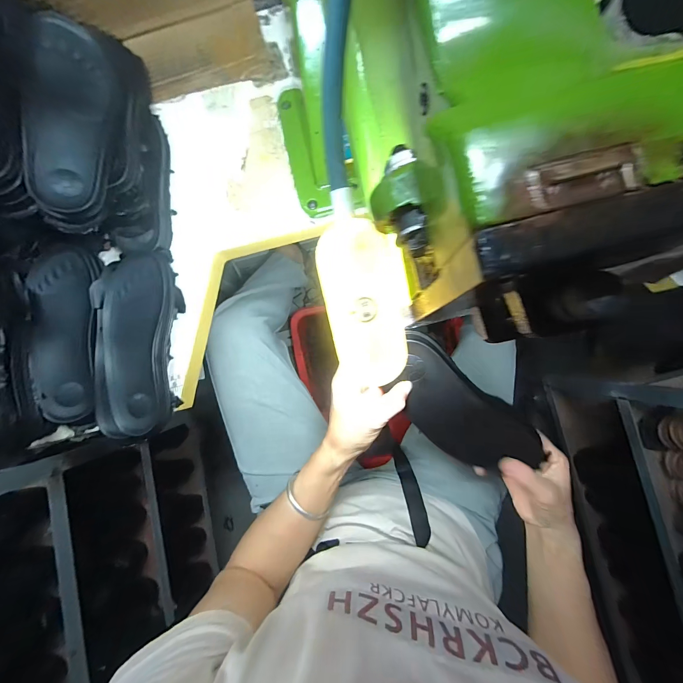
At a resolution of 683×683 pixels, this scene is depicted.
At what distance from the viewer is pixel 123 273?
41.5cm

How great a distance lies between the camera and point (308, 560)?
1.204 ft

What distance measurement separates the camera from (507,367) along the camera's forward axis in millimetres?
591

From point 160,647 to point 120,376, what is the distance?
0.929 ft

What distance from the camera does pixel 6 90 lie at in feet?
1.126

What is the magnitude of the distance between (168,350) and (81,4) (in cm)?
49.2

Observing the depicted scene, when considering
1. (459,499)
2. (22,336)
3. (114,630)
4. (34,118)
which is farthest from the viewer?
(114,630)

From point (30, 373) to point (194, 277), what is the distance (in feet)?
0.767

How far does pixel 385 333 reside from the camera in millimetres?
143

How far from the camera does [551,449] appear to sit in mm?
354

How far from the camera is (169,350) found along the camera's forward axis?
1.374 ft

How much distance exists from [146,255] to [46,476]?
486mm

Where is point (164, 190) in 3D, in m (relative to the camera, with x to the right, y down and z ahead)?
(-0.250, -0.214, 0.431)

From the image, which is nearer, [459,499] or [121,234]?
[121,234]

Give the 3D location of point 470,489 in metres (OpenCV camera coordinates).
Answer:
(0.207, 0.237, 0.488)

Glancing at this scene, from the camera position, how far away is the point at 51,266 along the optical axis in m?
0.417

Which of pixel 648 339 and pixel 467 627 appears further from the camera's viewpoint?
pixel 648 339

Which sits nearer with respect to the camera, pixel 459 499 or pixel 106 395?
pixel 106 395

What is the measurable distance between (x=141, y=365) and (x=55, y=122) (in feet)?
0.961

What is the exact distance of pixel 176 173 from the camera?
440 mm

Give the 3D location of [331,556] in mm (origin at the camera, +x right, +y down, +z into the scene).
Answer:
(-11, 253, 360)

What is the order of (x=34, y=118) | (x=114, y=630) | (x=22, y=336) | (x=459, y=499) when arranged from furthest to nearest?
(x=114, y=630)
(x=459, y=499)
(x=22, y=336)
(x=34, y=118)

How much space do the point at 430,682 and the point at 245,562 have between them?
0.747 feet
